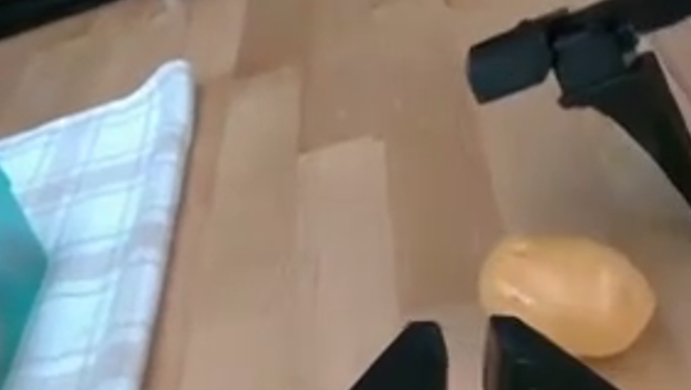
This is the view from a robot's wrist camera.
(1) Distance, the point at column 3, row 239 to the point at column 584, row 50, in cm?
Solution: 27 cm
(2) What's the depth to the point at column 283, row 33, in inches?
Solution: 21 in
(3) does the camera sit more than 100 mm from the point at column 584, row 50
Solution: yes
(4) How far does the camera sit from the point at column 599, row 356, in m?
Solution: 0.26 m
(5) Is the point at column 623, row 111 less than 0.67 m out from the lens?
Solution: yes
